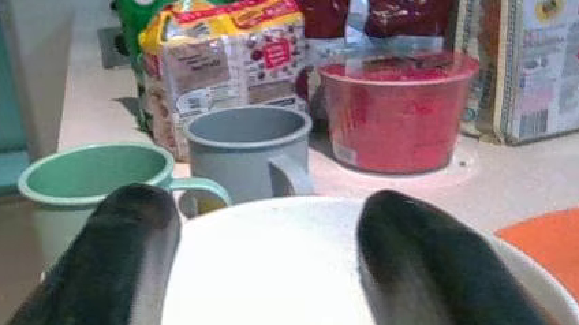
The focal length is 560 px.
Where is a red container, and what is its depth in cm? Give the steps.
Location: (395, 116)
Edges: (329, 123), (461, 109)
Size in pixels = sqrt((461 - 329)^2 + (123 - 109)^2) = 133 px
Actual size: about 10.4 cm
Distance = focal length * actual size / size in pixels = 560 * 10.4 / 133 = 43.8 cm
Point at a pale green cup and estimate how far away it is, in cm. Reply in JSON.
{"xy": [67, 183], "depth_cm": 33.2}
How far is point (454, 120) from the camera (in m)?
0.442
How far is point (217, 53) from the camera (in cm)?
48.0
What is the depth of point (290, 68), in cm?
50.7
